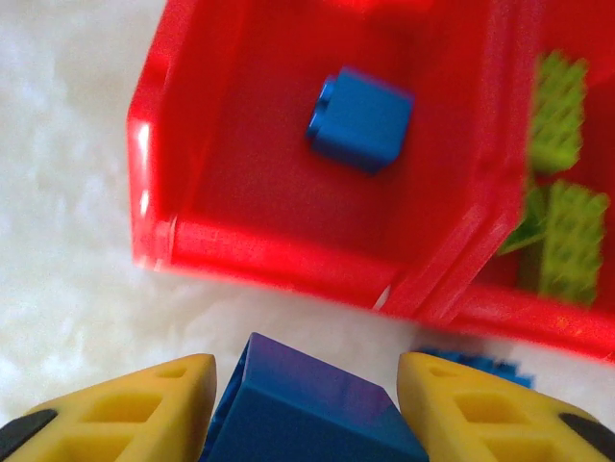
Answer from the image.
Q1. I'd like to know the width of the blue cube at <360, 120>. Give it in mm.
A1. Looks like 45 mm.

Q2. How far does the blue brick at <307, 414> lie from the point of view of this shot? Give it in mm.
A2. About 66 mm from the camera.

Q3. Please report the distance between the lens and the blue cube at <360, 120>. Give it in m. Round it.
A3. 0.17 m, roughly.

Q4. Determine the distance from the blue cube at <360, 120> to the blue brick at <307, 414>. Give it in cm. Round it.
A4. Looks like 14 cm.

